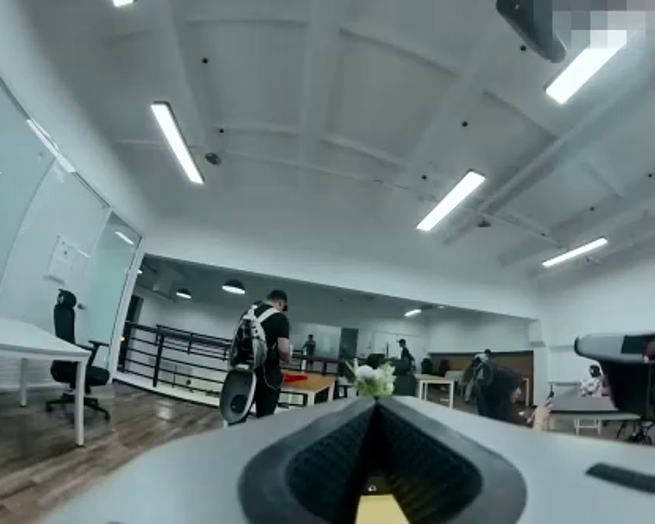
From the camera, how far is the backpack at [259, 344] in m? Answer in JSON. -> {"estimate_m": 1.86}
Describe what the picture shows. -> A wide-angle view from a gripper over a light-coloured tabletop shows a large white-walled room with tables, chairs, bright ceiling lights and several people, including one in dark clothes with a backpack.
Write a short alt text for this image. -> Fisheye view of a bright indoor workspace with people, desks and a dark gripper in the foreground.
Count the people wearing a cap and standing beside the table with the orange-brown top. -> There is one such person.
